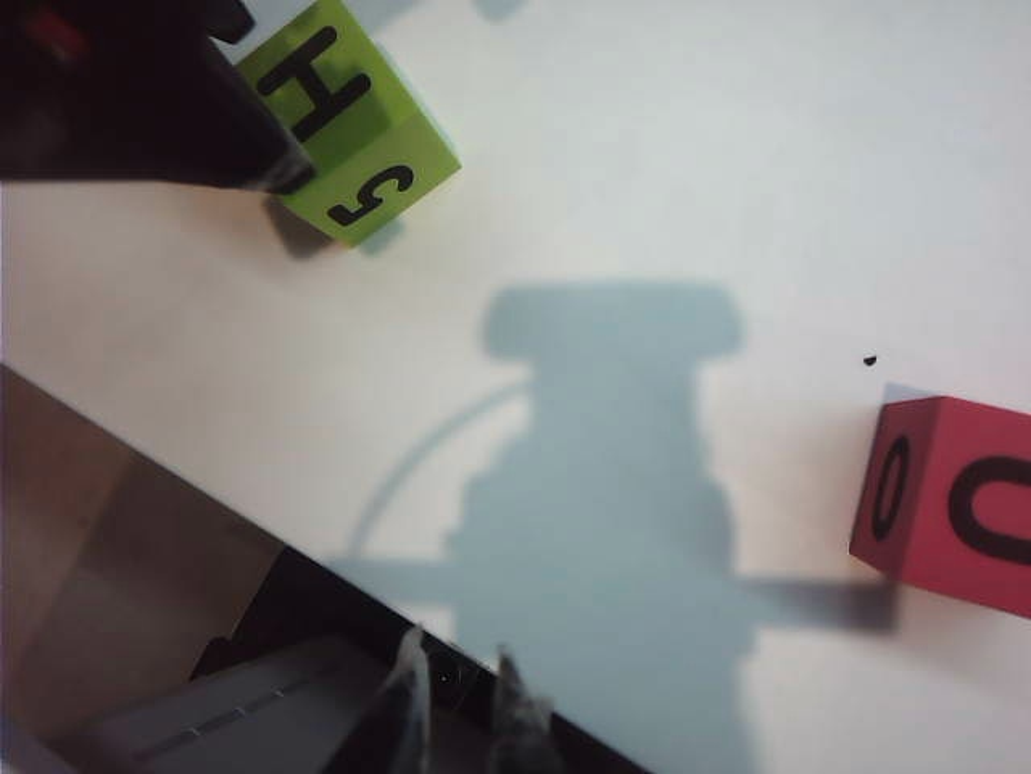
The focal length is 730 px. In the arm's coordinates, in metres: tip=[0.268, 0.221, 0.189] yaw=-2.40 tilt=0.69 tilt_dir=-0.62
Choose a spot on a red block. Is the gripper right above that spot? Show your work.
Red block: at (943, 520)
Going straight down, the gripper lands at: (580, 552)
Offset right in the image ≈ 0.097 m
Offset up in the image ≈ 0.017 m
Image right, in the arm's axes = (cos(yaw), sin(yaw)) = (cos(-2.40), sin(-2.40)) = (-0.737, -0.675)
Image up, in the arm's axes = (-sin(yaw), cos(yaw)) = (0.675, -0.737)
Move = offset right × image right + offset up × image up = 0.097 × (-0.737, -0.675) + 0.017 × (0.675, -0.737) = (-0.060, -0.078) m
New position = tip + move = (0.268, 0.221) + (-0.060, -0.078) = (0.208, 0.143) m
Length of the move = √((-0.060)² + (-0.078)²) = 0.098 m
Lined up (within 0.02 m)? 0.098 ≥ 0.02, so no
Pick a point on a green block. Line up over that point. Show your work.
Green block: at (319, 73)
Going straight down, the gripper lands at: (580, 552)
Offset right in the image ≈ -0.078 m
Offset up in the image ≈ 0.147 m
Image right, in the arm's axes = (cos(yaw), sin(yaw)) = (cos(-2.40), sin(-2.40)) = (-0.737, -0.675)
Image up, in the arm's axes = (-sin(yaw), cos(yaw)) = (0.675, -0.737)
Move = offset right × image right + offset up × image up = -0.078 × (-0.737, -0.675) + 0.147 × (0.675, -0.737) = (0.157, -0.056) m
New position = tip + move = (0.268, 0.221) + (0.157, -0.056) = (0.425, 0.165) m
Length of the move = √(0.157² + (-0.056)²) = 0.167 m
Lined up already (within 0.02 m)? 0.167 ≥ 0.02, so no
